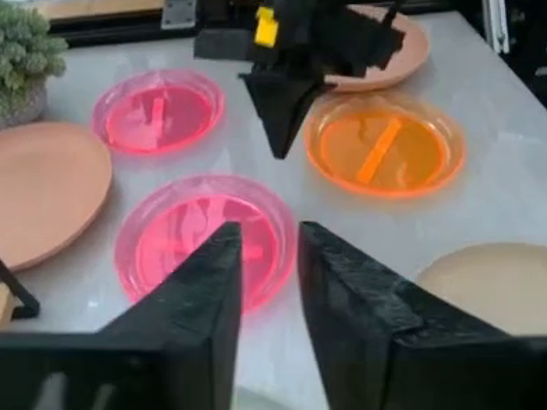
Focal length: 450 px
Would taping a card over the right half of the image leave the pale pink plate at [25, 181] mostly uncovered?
yes

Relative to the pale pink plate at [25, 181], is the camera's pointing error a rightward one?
yes

